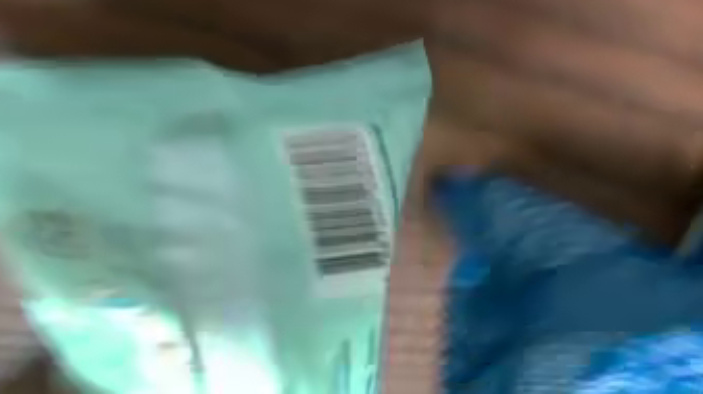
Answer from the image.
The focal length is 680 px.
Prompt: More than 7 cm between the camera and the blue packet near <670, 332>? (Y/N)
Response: Y

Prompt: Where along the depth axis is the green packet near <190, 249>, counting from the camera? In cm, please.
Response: Roughly 9.9 cm

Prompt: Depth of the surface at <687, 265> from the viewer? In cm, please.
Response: Roughly 14.8 cm

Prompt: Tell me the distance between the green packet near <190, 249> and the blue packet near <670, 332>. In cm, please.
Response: Roughly 9.2 cm

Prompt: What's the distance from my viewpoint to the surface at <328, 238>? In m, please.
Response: Roughly 0.102 m

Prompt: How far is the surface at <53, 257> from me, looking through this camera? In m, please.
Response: Roughly 0.100 m

